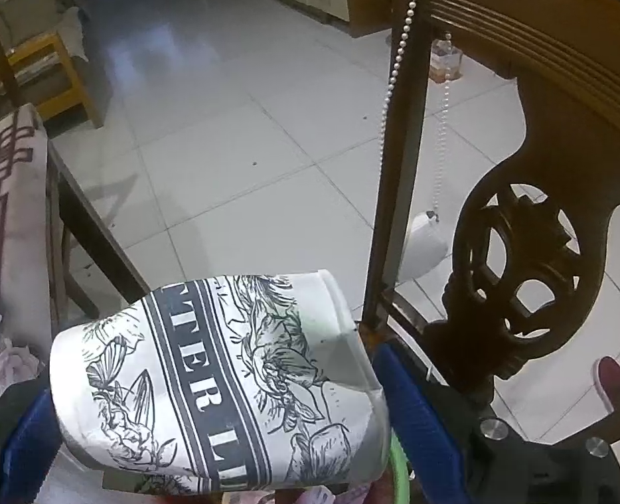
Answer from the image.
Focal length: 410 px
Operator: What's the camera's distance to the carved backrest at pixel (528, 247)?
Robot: 331 mm
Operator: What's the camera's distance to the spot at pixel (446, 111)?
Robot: 1650 mm
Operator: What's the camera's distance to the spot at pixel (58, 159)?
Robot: 609 mm
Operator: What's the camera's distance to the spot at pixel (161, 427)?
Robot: 86 mm
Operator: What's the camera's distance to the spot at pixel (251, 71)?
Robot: 2048 mm
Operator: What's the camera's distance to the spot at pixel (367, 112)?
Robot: 1698 mm
